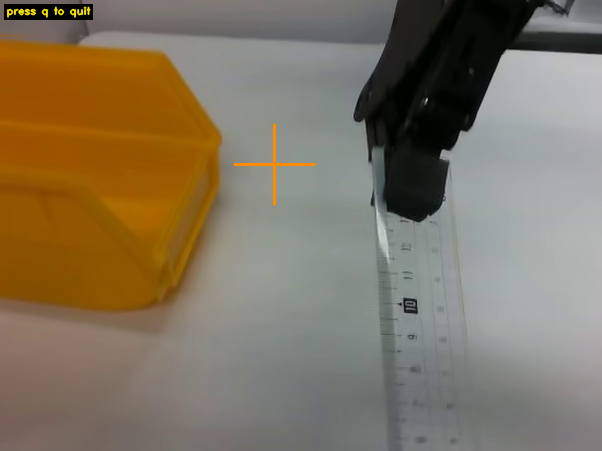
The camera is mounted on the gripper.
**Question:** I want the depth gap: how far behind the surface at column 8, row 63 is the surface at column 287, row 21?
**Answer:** 278 millimeters

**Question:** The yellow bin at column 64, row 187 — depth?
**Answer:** 344 millimeters

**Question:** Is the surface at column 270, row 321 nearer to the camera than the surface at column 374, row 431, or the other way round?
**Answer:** the surface at column 374, row 431

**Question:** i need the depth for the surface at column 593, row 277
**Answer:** 445 millimeters

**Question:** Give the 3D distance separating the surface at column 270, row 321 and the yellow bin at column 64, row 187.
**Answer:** 149 millimeters

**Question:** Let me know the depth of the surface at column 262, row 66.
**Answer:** 671 millimeters

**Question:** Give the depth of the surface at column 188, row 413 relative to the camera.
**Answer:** 365 millimeters

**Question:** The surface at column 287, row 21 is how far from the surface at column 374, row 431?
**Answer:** 499 millimeters

